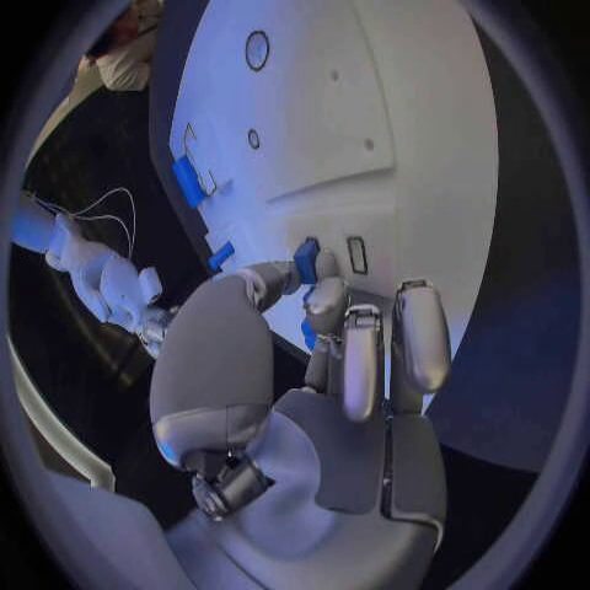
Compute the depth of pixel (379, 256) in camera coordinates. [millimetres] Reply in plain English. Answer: Relative to the camera, pixel (379, 256) sits at a depth of 95 millimetres.
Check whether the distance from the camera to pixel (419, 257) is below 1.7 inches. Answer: nope
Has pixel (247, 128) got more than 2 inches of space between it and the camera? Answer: yep
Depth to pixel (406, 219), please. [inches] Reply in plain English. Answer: Measured from the camera, pixel (406, 219) is 3.0 inches away.
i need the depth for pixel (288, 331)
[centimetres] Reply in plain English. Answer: Measured from the camera, pixel (288, 331) is 30.2 centimetres away.
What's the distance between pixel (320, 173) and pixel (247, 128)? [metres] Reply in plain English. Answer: The vector from pixel (320, 173) to pixel (247, 128) has a length of 0.068 metres.
